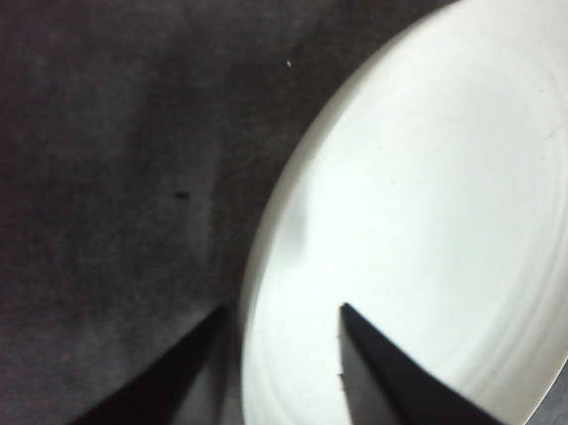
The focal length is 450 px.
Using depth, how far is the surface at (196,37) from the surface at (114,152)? 0.036 m.
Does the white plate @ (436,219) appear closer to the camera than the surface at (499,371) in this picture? Yep.
